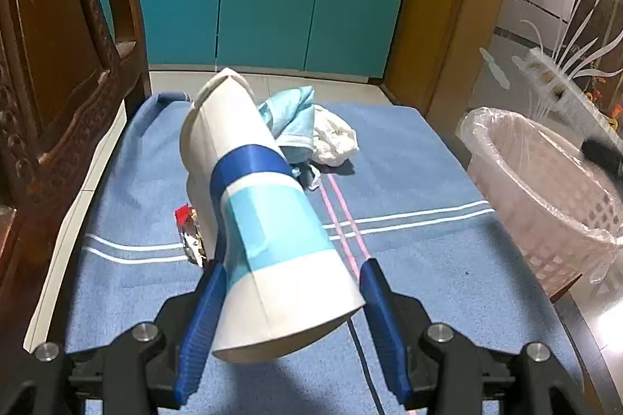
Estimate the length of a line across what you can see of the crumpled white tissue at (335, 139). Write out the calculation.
Physical size ≈ 5.3 cm
Opposite edges: (334, 167), (337, 115)
Size in the image = √((337 - 334)² + (167 - 115)²) = 52 px
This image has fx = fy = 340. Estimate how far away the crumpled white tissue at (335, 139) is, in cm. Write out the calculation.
Depth = focal length × physical size / size in the image = 340 × 5.3 / 52 = 34.7 cm
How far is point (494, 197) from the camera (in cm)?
34.0
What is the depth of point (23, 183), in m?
0.14
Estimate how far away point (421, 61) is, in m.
1.35
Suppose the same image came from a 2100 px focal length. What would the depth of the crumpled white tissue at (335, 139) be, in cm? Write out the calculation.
Depth = focal length × physical size / size in the image = 2100 × 5.3 / 52 = 214.0 cm
